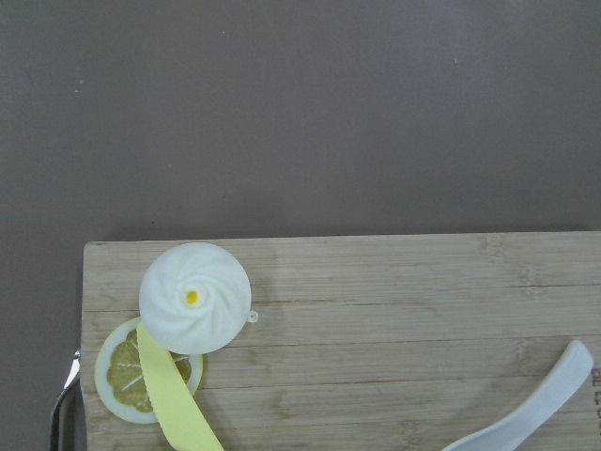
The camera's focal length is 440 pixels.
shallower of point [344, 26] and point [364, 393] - Point [364, 393]
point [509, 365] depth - 10.3 in
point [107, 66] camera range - 11.3 in
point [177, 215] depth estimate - 10.9 in
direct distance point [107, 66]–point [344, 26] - 6.4 in
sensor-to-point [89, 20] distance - 11.5 in
